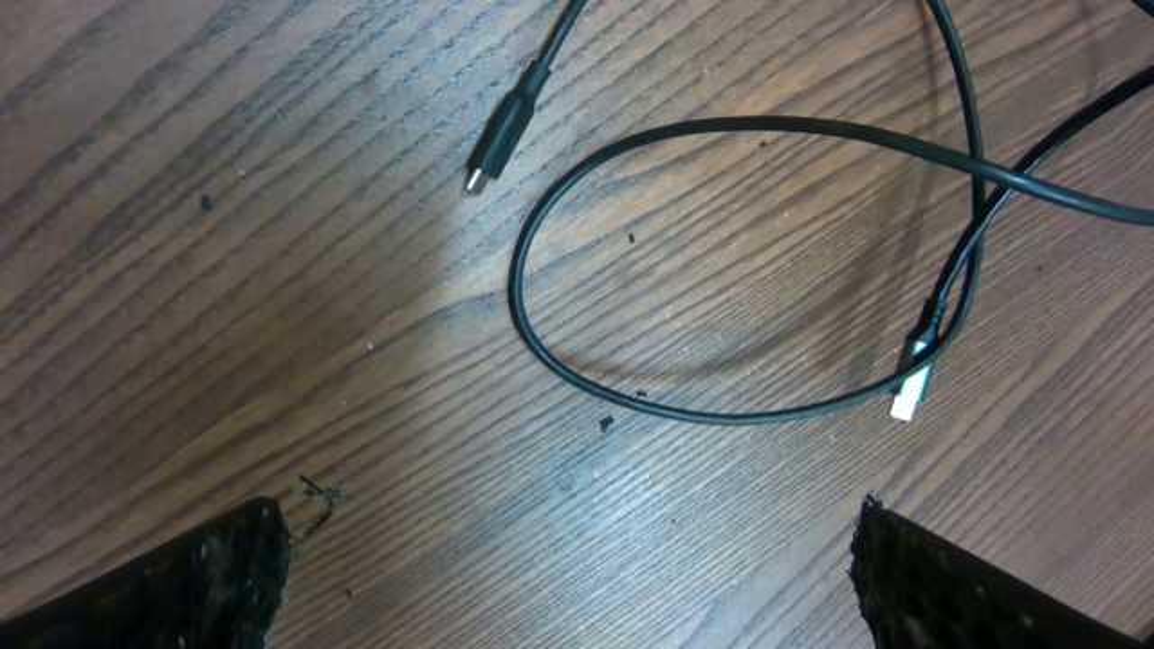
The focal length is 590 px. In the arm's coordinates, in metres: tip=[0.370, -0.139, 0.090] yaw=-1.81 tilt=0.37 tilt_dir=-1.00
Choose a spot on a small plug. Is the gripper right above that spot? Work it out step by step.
Small plug: pixel (511, 118)
Going straight down, the gripper lands at: (496, 373)
Gap right in the picture ~ 0.005 m
Gap up in the picture ~ 0.080 m
Picture right, in the arm's axes = (cos(yaw), sin(yaw)) = (cos(-1.81), sin(-1.81)) = (-0.237, -0.972)
Picture up, in the arm's axes = (-sin(yaw), cos(yaw)) = (0.972, -0.237)
Move = gap right * picture right + gap up * picture up = 0.005 * (-0.237, -0.972) + 0.080 * (0.972, -0.237) = (0.077, -0.024) m
Goal = tip + move = (0.370, -0.139) + (0.077, -0.024) = (0.447, -0.163) m
Distance to move = sqrt(0.077**2 + (-0.024)**2) = 0.081 m
Lined up (within 0.02 m)? 0.081 >= 0.02, so no
